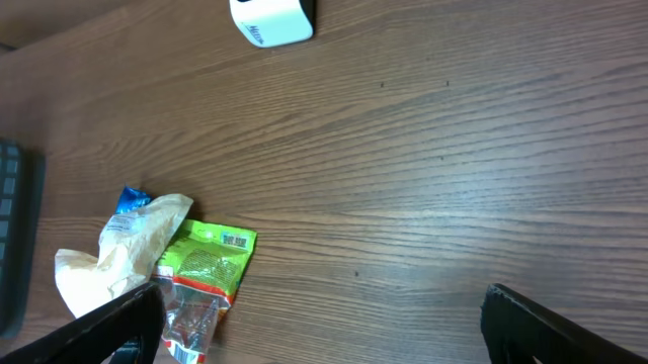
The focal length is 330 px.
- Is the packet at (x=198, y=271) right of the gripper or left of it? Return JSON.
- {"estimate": "left"}
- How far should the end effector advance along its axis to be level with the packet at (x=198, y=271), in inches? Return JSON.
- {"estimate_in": 9.2}
